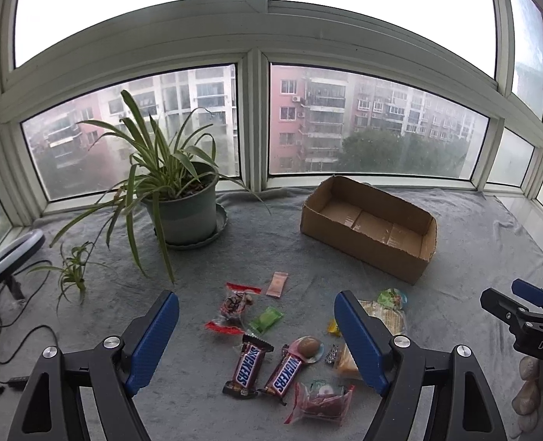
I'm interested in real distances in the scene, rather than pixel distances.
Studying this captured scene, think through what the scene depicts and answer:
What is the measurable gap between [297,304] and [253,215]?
0.761 feet

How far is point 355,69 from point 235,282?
513 mm

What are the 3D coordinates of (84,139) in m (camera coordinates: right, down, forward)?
(-0.473, -0.215, 0.446)

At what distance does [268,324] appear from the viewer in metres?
0.308

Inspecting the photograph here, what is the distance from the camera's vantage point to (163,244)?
1.010 feet

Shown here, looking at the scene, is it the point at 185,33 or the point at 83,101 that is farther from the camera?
the point at 83,101

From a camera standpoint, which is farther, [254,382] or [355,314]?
[254,382]

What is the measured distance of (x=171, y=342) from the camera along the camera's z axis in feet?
0.903

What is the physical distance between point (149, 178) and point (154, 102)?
22.5 centimetres

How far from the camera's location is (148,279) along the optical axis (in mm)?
357

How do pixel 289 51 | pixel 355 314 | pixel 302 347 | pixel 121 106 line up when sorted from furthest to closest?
1. pixel 121 106
2. pixel 289 51
3. pixel 302 347
4. pixel 355 314

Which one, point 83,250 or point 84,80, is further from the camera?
point 84,80

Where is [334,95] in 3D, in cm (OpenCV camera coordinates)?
(15.2, -29.5, 49.6)

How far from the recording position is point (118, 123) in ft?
1.457

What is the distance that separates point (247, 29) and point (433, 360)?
49.2 cm

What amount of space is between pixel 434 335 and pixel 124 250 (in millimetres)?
580

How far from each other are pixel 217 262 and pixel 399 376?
1.207ft

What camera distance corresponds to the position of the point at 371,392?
0.225 m

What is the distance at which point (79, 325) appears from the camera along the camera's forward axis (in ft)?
0.864

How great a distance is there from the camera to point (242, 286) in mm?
341

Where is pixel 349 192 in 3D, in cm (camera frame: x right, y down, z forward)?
(18.2, -6.7, 53.6)

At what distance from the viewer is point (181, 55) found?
347 mm

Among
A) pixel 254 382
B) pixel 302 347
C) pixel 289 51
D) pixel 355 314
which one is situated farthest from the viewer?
pixel 289 51
